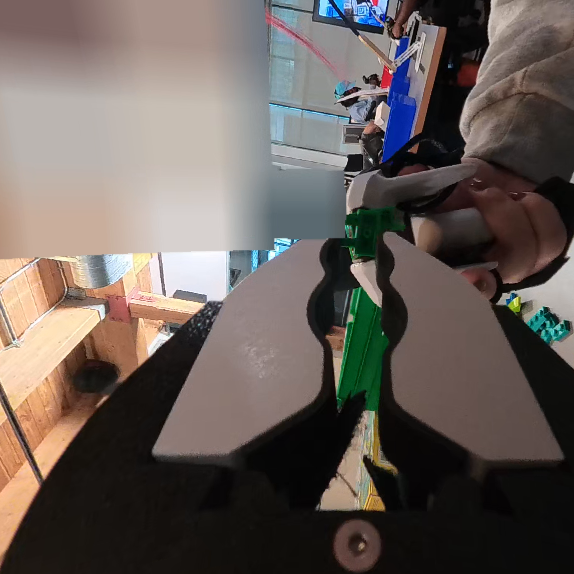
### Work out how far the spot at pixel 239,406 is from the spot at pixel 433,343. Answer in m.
Looks like 0.04 m.

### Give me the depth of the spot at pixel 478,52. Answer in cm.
About 273 cm from the camera.

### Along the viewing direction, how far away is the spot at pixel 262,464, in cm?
The camera is 7 cm from the spot at pixel 262,464.

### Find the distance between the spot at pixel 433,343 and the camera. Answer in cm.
It's about 8 cm away.

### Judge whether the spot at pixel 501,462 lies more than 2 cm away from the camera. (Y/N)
Y

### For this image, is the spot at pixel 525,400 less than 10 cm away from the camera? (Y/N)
Y

